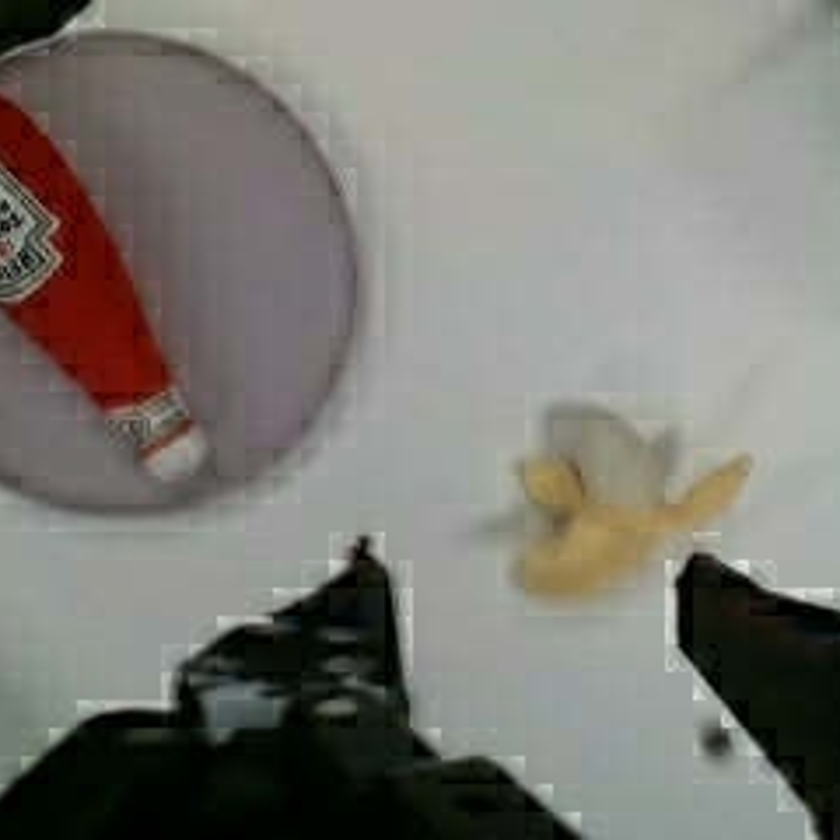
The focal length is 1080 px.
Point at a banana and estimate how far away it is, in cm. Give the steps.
Position in the image: (610, 512)
Opposite edges: (578, 432), (653, 546)
Apparent size = √((653 - 578)² + (546 - 432)²) = 136 px
Actual size ≈ 6.7 cm
Distance = focal length × actual size / apparent size = 1080 × 6.7 / 136 = 53.2 cm
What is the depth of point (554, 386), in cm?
53.1
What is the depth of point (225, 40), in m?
0.53
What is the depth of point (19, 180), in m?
0.48
